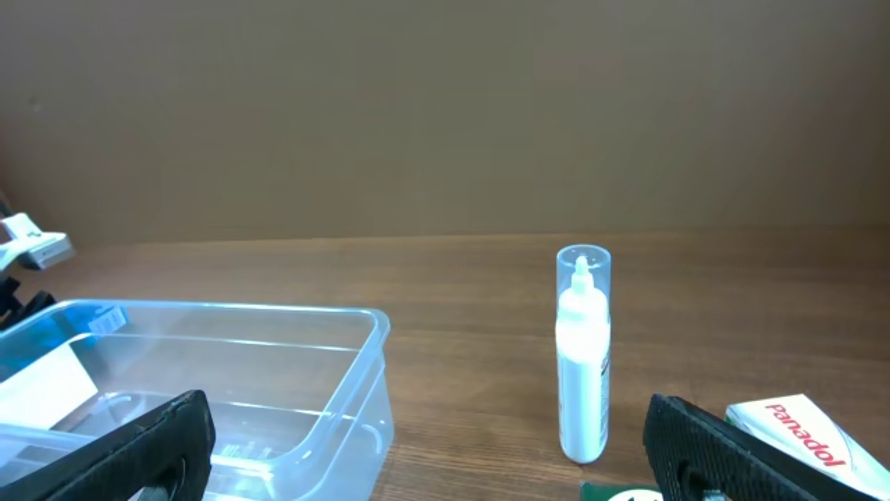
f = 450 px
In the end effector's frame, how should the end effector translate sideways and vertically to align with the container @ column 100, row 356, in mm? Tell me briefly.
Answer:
It's 306 millimeters left and 183 millimeters down.
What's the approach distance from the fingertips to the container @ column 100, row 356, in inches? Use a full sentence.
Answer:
The fingertips would draw even with the container @ column 100, row 356 after a forward move of 10 inches.
